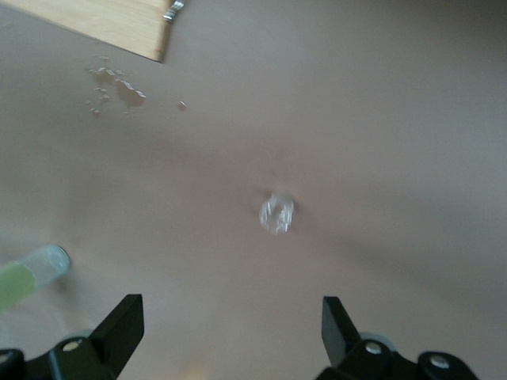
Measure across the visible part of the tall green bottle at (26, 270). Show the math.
True size ~ 6.5 cm
Edges: (19, 259), (37, 288)
Apparent size = sqrt((37 - 19)**2 + (288 - 259)**2) = 34 px
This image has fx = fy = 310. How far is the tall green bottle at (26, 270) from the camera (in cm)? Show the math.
Distance from the camera = focal length * true size / apparent size = 310 * 6.5 / 34 = 59.3 cm
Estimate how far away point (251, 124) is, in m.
0.49
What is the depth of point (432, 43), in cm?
40.5
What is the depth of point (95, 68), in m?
0.53
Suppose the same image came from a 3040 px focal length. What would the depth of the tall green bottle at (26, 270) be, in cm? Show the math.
Distance from the camera = focal length * true size / apparent size = 3040 * 6.5 / 34 = 581.2 cm
